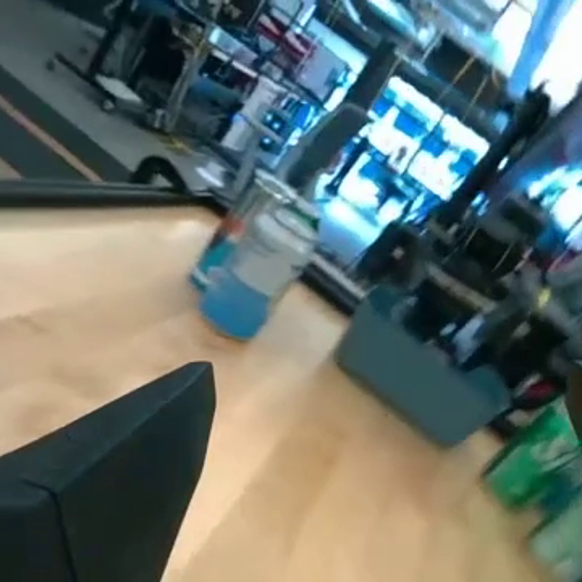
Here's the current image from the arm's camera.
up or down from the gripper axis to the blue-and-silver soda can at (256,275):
down
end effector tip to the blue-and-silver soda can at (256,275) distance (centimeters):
38.2
